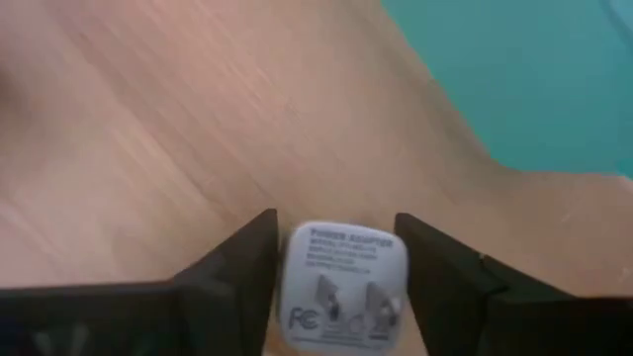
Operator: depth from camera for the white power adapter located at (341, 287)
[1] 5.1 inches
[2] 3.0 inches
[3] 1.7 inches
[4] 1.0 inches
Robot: [2]
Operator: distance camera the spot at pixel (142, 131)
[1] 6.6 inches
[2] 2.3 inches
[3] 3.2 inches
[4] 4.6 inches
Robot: [4]
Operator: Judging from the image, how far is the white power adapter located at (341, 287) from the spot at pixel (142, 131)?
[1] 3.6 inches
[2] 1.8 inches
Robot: [1]
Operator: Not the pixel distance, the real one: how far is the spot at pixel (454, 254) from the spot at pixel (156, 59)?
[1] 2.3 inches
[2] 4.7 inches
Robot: [2]
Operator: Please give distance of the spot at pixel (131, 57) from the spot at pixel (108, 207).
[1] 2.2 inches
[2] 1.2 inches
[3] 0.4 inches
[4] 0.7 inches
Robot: [1]
